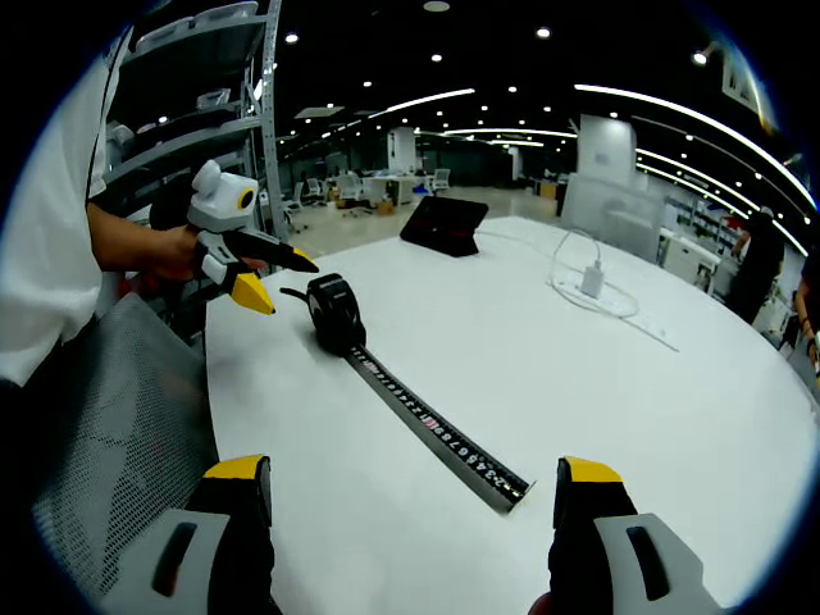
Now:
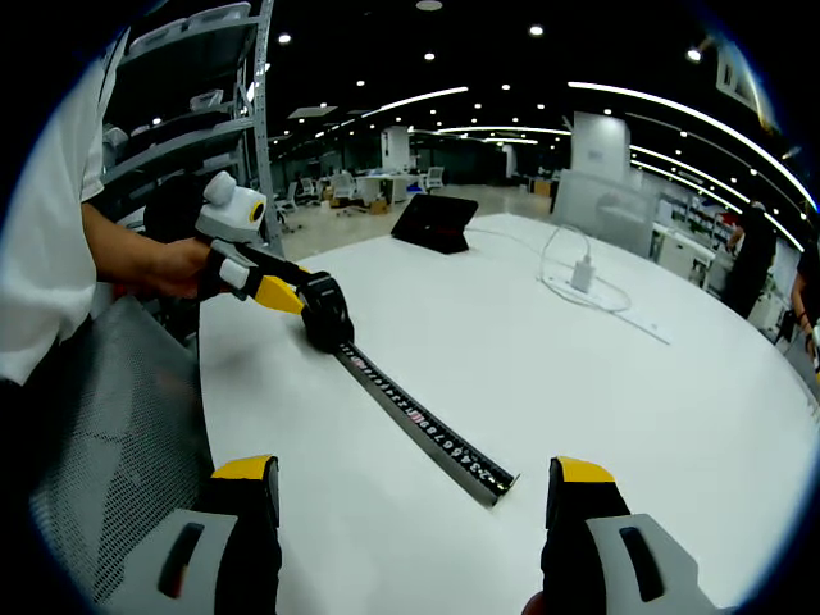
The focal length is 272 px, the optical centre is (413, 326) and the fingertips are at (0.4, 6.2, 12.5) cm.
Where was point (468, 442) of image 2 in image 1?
[483, 449]
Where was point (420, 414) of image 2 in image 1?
[435, 420]
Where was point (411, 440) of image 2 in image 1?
[426, 446]
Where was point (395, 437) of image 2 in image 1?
[408, 443]
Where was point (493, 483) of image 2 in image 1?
[508, 490]
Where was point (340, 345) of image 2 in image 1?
[351, 348]
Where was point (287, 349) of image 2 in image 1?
[296, 351]
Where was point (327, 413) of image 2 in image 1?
[338, 417]
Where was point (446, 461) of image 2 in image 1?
[461, 468]
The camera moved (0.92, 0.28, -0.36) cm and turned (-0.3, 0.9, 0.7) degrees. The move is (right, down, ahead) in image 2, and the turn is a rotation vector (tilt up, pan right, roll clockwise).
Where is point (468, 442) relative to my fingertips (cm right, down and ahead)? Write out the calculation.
Same point in image 1: (483, 449)
Lens distortion: too large to triangulate
Depth ≈ 20.1 cm
Right of the camera ≈ 4.4 cm
Down from the camera ≈ 9.3 cm
Offset = (right, down, depth) − fingertips = (4.4, 9.3, 20.1) − (0.4, 6.2, 12.5) = (4.0, 3.1, 7.6) cm
If I closed now, would that point be between the fingertips? no
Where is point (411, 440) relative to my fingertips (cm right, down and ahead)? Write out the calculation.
Same point in image 1: (426, 446)
Lens distortion: small
Corrected for the turn = (426, 446) rotated by (0.3, -0.9, -0.7) degrees = (423, 444)
Disparity in x = 423 − 411 = 12 px
Pixels from centre = 423 − 413 = 10 px
Depth = (focal length × move right − pixels from centre × move ahead) ÷ disparity = (272 × 0.92 − 10 × (-0.36)) ÷ 12 = (250.24 − (-3.6)) ÷ 12 = 253.84 ÷ 12 = 21.2 cm
Right of the camera ≈ -0.1 cm
Down from the camera ≈ 9.5 cm
Offset = (right, down, depth) − fingertips = (-0.1, 9.5, 21.2) − (0.4, 6.2, 12.5) = (-0.5, 3.3, 8.7) cm
If I closed now, would that point be between the fingertips? no
